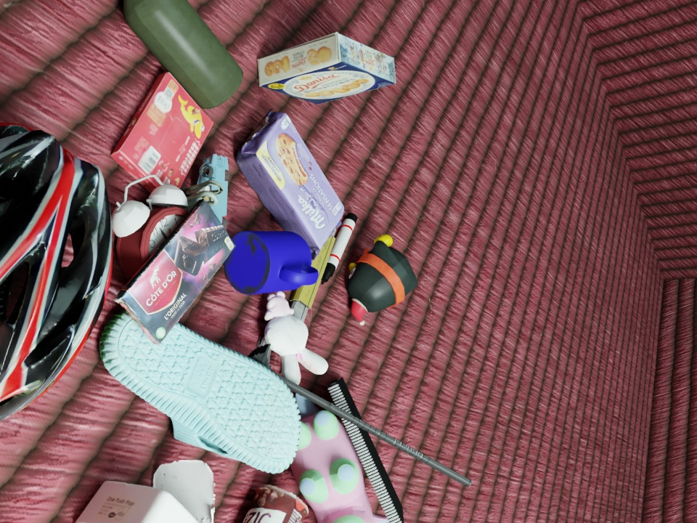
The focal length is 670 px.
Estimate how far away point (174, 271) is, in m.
0.710
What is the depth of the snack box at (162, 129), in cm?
78.6
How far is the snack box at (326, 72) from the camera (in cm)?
95.2
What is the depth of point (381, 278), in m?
1.002
